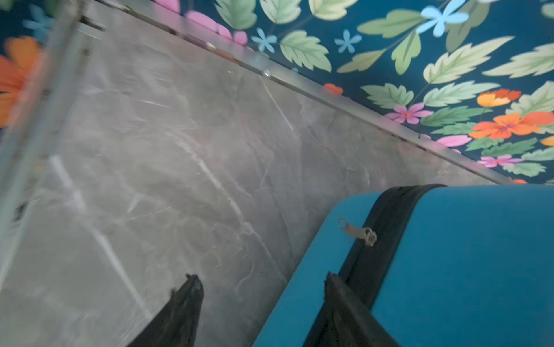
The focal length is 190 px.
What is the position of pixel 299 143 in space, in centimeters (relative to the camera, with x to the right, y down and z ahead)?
(4.7, -4.1, 27.2)

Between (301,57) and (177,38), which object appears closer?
(177,38)

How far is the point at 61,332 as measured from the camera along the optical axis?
18.1 cm

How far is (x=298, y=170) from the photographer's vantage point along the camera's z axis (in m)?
0.27

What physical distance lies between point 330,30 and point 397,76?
4.44 inches

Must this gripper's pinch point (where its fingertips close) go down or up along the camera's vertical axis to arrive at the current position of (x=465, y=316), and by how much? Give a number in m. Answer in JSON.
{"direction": "down", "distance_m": 0.022}

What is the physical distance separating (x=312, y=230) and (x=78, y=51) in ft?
1.09

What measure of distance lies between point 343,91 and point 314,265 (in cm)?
24.6

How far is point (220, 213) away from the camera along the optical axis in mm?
232

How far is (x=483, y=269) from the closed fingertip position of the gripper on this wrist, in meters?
0.13

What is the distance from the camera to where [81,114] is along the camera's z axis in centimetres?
20.1

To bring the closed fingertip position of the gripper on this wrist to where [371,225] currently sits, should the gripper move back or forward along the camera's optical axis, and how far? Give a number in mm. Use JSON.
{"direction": "forward", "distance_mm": 81}

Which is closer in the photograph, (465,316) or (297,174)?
(465,316)

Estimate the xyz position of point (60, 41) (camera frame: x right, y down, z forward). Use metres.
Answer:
(-0.217, -0.132, 0.203)

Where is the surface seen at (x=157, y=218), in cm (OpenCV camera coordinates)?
(-12.0, 4.4, 21.2)

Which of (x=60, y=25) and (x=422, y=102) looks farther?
(x=422, y=102)

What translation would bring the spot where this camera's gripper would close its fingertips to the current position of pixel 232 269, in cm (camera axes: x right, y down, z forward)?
(-4.0, 5.4, 13.7)

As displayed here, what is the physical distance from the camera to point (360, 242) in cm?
17.0

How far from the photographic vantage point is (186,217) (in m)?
0.22

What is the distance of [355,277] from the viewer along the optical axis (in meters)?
0.15

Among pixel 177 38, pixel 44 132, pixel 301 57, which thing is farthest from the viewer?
pixel 301 57

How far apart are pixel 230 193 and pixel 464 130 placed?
0.40 metres

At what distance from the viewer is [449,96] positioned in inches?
10.57

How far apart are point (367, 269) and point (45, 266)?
291 mm

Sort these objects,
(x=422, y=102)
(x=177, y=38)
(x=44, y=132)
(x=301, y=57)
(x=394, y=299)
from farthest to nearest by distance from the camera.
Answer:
(x=422, y=102) → (x=301, y=57) → (x=177, y=38) → (x=44, y=132) → (x=394, y=299)

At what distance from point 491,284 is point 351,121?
241 mm

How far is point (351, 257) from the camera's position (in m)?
0.17
